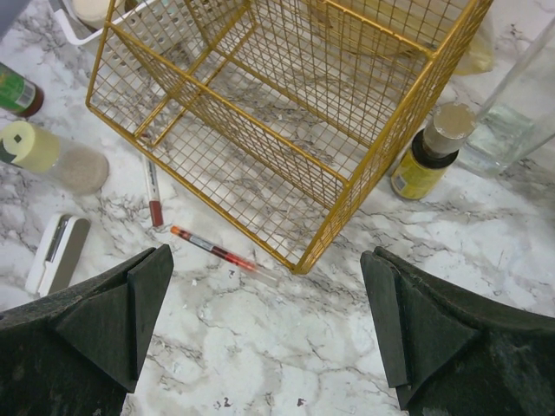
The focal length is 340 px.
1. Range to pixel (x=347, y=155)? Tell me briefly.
Roughly 39.3 centimetres.
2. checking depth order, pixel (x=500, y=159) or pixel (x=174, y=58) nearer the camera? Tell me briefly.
Pixel (x=500, y=159) is the nearer one.
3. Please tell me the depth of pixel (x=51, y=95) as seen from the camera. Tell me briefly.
Around 48.4 centimetres.
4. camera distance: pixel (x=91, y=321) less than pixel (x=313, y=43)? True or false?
true
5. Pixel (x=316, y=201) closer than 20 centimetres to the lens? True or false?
false
